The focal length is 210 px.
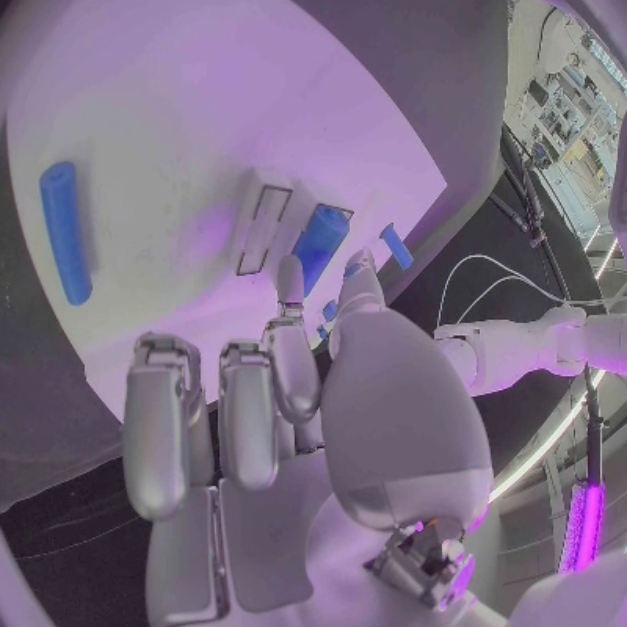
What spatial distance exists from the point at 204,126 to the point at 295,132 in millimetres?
46

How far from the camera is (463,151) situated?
7.92 inches

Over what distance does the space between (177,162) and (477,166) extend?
41.6cm

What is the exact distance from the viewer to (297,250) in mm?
141

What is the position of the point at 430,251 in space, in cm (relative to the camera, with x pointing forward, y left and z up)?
(49.5, -30.4, 13.4)

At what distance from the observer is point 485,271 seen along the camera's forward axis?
20.98 inches

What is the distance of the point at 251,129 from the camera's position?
0.083 meters

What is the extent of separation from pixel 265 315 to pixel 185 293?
0.328ft

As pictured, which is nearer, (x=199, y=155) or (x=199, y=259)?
(x=199, y=155)

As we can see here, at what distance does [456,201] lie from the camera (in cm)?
33.0

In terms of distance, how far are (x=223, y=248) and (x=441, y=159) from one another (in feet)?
0.775

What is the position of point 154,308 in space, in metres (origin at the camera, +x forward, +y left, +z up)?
(0.118, 0.105, 0.004)

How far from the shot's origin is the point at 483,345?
27.4 cm

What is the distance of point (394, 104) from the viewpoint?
4.32 inches

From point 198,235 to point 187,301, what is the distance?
0.155 ft

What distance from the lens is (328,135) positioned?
0.352 feet

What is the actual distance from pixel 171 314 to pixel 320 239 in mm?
112

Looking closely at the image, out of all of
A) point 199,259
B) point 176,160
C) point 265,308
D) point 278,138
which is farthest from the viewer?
point 265,308

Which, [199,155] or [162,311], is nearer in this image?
[199,155]

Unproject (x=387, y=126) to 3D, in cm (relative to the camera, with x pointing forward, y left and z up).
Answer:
(12.2, -5.0, 10.7)

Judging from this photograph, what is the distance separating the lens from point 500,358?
262 millimetres

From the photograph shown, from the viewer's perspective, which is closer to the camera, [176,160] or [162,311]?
[176,160]

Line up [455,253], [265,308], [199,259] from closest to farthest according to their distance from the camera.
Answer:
[199,259]
[265,308]
[455,253]
